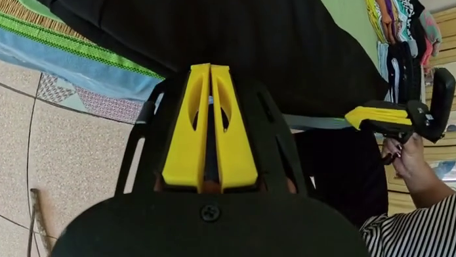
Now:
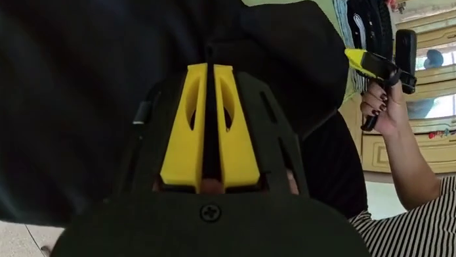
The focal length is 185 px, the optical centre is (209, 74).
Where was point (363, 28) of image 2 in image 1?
[398, 70]
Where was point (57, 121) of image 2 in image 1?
[233, 10]
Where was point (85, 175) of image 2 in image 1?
[238, 54]
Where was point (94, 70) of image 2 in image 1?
out of view
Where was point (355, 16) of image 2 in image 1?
[393, 59]
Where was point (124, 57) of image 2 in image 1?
[274, 2]
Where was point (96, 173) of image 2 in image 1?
[245, 57]
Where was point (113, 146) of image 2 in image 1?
[259, 46]
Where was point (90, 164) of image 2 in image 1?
[243, 48]
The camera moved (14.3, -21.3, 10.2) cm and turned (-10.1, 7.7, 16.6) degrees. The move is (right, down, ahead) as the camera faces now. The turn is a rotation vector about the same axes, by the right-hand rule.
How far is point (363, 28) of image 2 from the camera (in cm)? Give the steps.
Match in image 1: (398, 70)
Lens distortion: too large to triangulate
Depth ≈ 67.4 cm
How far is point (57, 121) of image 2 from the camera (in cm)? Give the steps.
Match in image 1: (233, 10)
Lens distortion: too large to triangulate
Depth ≈ 17.1 cm
